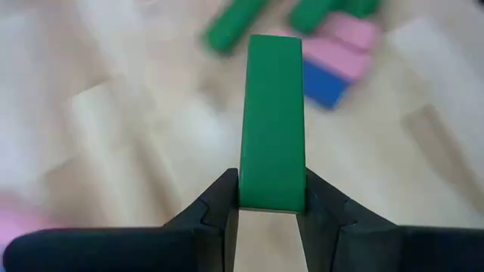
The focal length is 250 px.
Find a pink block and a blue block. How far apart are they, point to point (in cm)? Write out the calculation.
Pink block: at (357, 31), depth ≈ 19.5 cm
Blue block: at (325, 87), depth ≈ 18.5 cm
Offset in the image plane ≈ 5.6 cm
Depth offset = 19.5 - 18.5 = 1.0 cm
Total distance = √(offset in the image plane² + depth offset²) = √(5.6² + 1.0²) = 5.7 cm
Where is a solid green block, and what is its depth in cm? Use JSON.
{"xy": [310, 11], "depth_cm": 18.5}
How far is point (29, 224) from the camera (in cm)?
17.7
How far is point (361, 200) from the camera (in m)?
0.180
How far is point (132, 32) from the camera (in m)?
0.216
